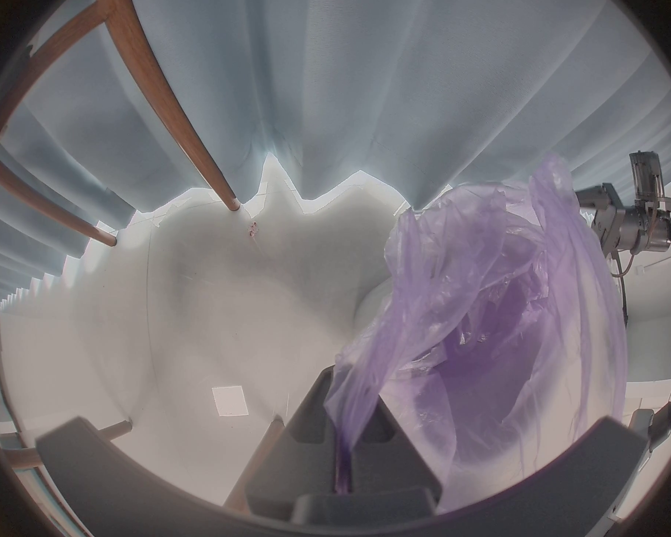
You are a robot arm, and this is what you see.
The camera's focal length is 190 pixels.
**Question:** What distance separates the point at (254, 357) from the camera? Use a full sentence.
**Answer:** The depth of the point at (254, 357) is 297 millimeters.

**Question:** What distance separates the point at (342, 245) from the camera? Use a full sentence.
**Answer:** The depth of the point at (342, 245) is 361 millimeters.

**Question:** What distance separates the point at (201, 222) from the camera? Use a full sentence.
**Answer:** The depth of the point at (201, 222) is 327 millimeters.

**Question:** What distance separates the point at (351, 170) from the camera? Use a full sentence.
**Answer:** The depth of the point at (351, 170) is 337 millimeters.

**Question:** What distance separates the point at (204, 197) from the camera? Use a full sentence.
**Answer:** The depth of the point at (204, 197) is 339 millimeters.

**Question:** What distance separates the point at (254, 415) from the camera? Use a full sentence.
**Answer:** The depth of the point at (254, 415) is 271 millimeters.

